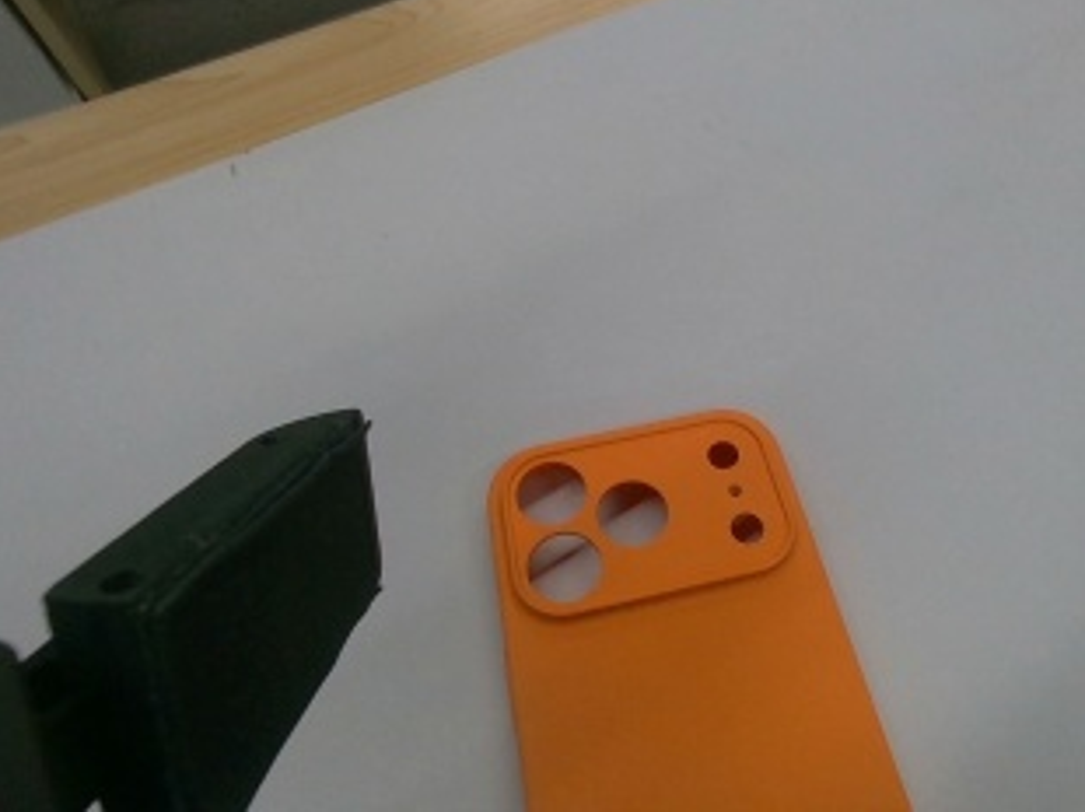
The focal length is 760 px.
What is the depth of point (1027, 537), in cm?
19.4
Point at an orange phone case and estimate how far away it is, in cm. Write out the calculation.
Position in the image: (694, 698)
Edge pixels: (508, 656), (834, 607)
Size in the image = sqrt((834 - 508)**2 + (656 - 607)**2) = 330 px
Actual size ~ 7.4 cm
Depth = focal length * actual size / size in the image = 760 * 7.4 / 330 = 17.0 cm
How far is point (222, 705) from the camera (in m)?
0.062
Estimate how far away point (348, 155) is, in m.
0.271
